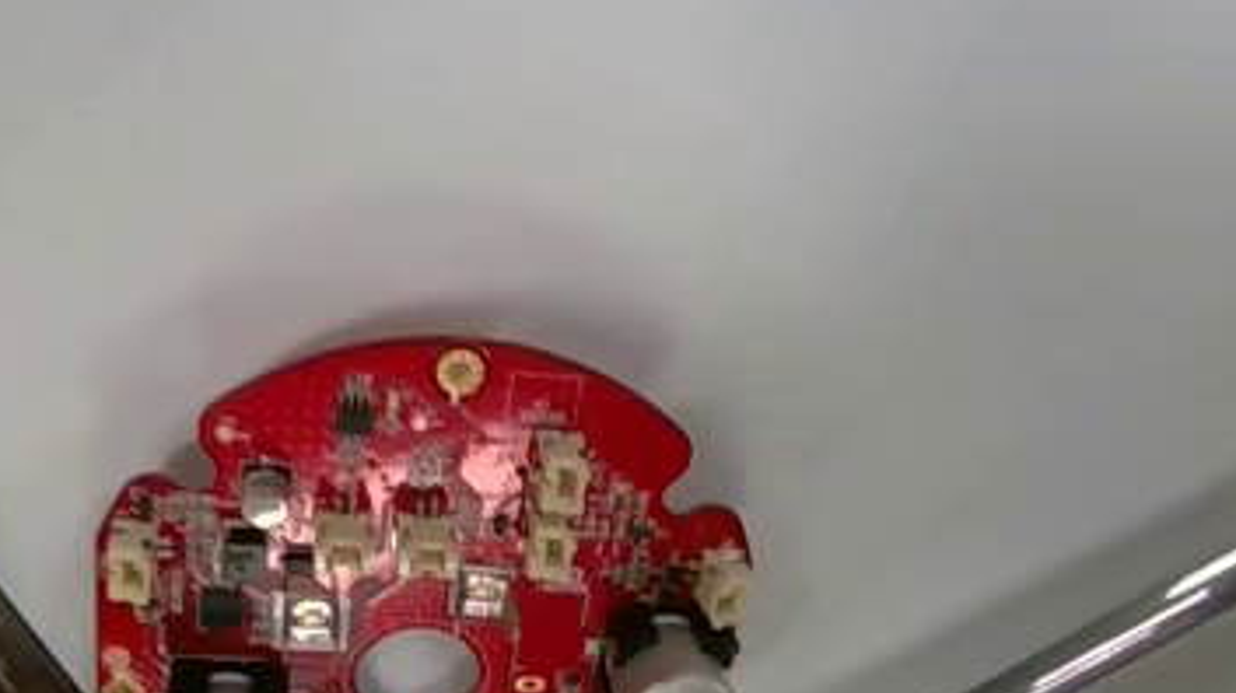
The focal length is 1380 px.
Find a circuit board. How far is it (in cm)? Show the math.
Location: (519, 512)
Edges: (99, 600), (740, 600)
Size in pixels = 740 - 99 = 641 px
Actual size ≈ 8.8 cm
Depth = focal length * actual size / size in pixels = 1380 * 8.8 / 641 = 18.9 cm
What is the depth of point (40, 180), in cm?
17.7
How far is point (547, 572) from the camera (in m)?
0.184
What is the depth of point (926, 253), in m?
0.192
